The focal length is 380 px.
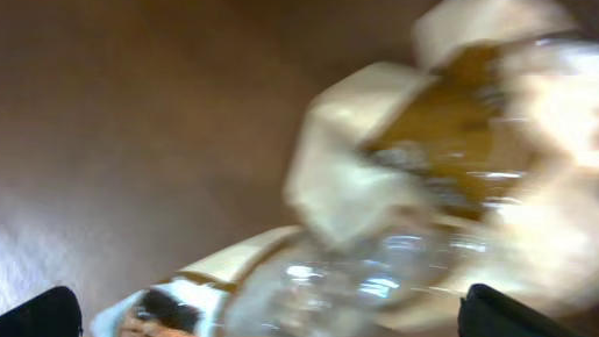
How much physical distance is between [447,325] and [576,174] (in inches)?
3.93

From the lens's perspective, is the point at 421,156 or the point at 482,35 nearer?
the point at 421,156

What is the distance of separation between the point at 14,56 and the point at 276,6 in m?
0.173

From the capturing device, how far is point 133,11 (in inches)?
9.49

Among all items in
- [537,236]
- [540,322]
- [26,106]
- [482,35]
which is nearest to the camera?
[540,322]

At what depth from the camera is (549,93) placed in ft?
0.583

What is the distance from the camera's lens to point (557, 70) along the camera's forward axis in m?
0.175

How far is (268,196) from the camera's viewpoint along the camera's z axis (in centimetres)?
21.3

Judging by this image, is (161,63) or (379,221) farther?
(161,63)

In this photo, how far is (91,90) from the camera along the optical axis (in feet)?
0.751

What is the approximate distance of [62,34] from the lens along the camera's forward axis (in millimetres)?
238

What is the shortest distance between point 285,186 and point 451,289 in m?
0.099

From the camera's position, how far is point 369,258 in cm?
16.5

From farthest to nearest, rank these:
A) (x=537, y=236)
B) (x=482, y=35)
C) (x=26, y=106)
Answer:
1. (x=26, y=106)
2. (x=482, y=35)
3. (x=537, y=236)

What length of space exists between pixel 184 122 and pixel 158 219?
0.193ft

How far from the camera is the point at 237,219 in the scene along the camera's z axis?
0.211 m

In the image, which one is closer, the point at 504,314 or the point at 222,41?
the point at 504,314

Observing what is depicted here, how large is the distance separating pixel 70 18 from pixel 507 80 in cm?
26.4

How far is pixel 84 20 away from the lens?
0.240m

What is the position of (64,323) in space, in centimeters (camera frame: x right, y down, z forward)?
(-5.5, 3.6, 8.4)

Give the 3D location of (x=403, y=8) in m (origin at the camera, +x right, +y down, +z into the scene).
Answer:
(0.064, -0.100, 0.239)

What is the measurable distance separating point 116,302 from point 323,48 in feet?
0.623

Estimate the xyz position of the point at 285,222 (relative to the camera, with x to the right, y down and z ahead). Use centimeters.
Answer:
(-0.8, 3.0, 20.9)
